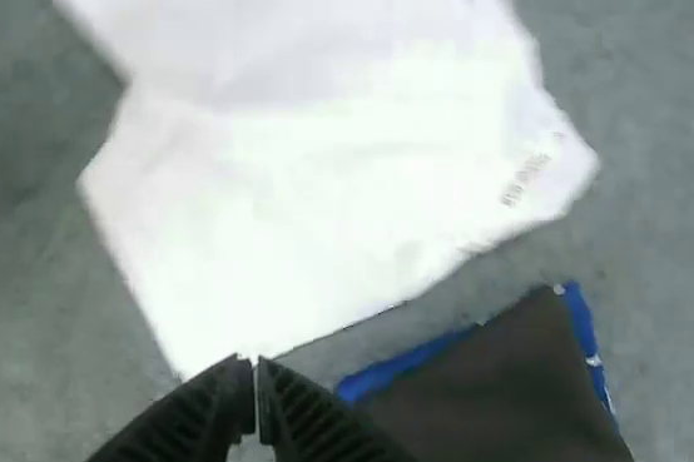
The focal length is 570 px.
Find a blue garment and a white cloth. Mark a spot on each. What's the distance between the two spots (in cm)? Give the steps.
Blue garment: at (375, 378), depth ~ 26.0 cm
White cloth: at (308, 157), depth ~ 24.7 cm
Offset across the image ~ 10.3 cm
Depth offset = 26.0 - 24.7 = 1.3 cm
Total distance = sqrt(offset across the image**2 + depth offset**2) = sqrt(10.3**2 + 1.3**2) = 10.4 cm
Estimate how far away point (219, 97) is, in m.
0.232
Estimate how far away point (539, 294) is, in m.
0.259
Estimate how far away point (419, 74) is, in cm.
24.7
